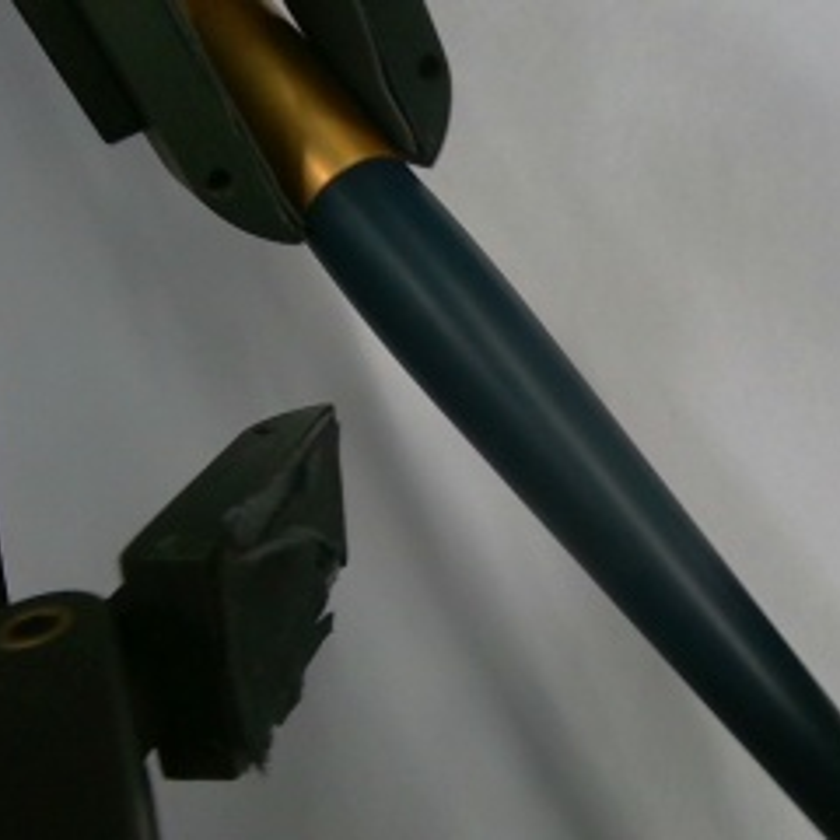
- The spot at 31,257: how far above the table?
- 0 mm
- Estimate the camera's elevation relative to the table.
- 159 mm
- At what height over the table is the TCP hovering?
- 50 mm
